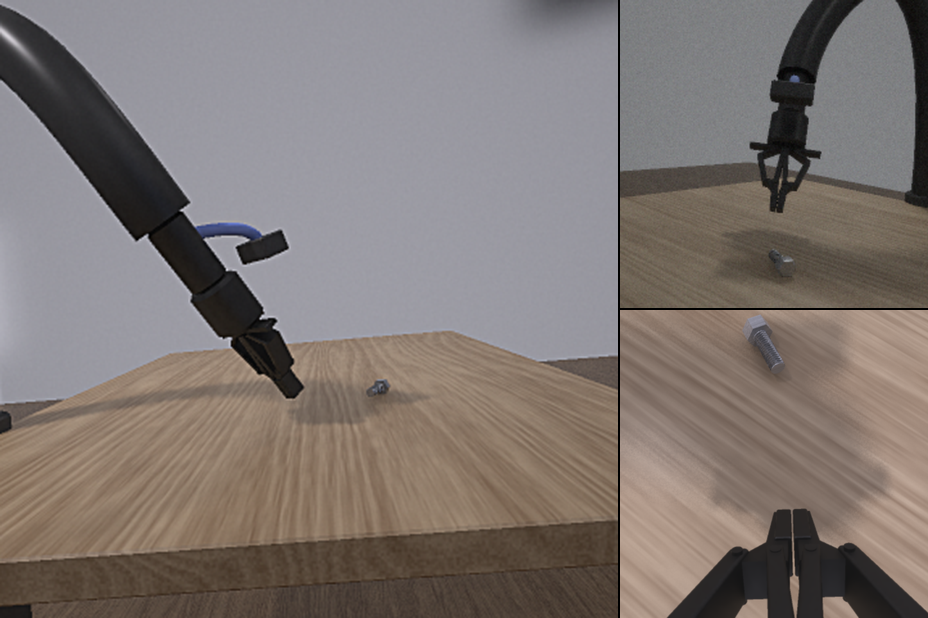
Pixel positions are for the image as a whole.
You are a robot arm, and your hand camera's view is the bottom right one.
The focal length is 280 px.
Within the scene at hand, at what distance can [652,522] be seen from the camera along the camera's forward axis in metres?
0.183

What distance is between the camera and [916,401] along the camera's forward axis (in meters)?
0.211

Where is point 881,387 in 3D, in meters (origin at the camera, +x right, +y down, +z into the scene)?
(0.084, -0.060, 0.215)

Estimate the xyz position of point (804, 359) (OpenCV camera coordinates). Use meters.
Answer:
(0.024, -0.084, 0.223)

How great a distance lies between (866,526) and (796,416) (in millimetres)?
92

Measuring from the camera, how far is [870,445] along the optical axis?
19.9 centimetres

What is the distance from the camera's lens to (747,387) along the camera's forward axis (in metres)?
0.215

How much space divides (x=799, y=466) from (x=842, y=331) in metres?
0.126

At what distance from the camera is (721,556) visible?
0.175m

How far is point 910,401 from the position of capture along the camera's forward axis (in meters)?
0.211

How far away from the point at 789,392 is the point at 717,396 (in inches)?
2.14

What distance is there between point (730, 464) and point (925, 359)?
178mm

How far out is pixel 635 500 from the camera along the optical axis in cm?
18.7

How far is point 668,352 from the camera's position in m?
0.225
